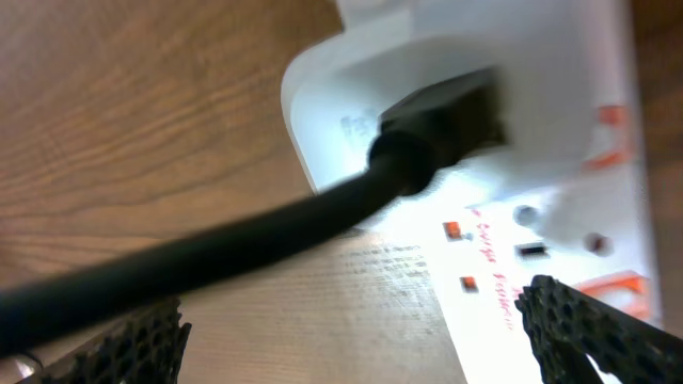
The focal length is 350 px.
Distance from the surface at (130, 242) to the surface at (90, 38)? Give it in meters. Estimated: 0.133 meters.
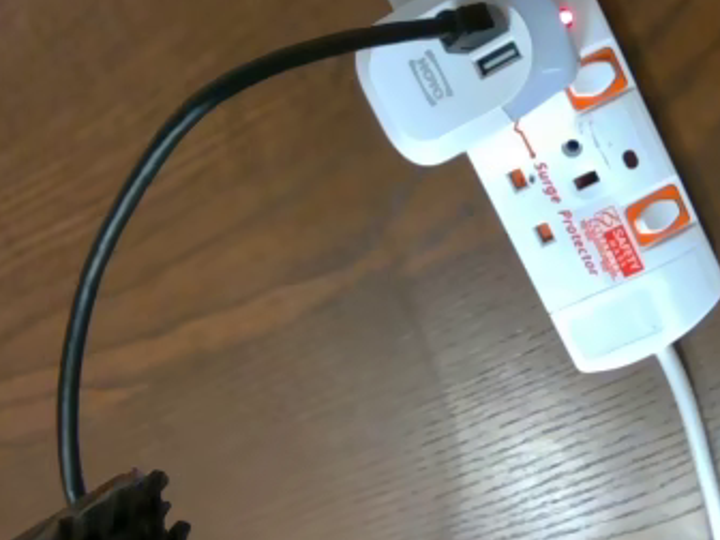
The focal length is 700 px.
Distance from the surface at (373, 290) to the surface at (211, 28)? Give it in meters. Estimated: 0.128 meters.
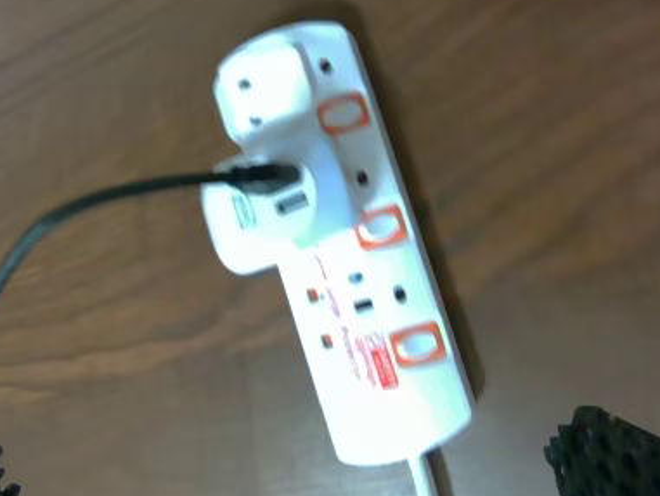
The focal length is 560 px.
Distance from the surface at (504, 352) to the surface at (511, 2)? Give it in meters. Estimated: 0.153 meters.
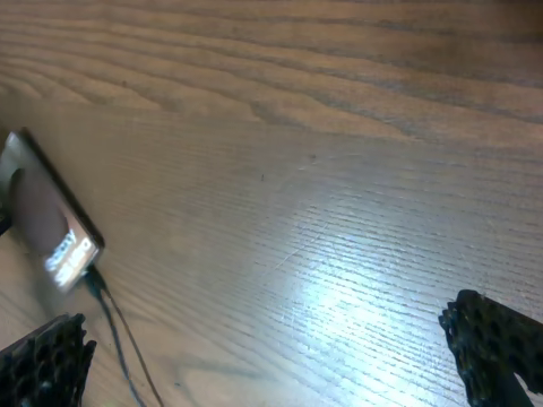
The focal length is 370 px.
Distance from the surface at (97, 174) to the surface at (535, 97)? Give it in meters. Estimated: 0.313 meters.
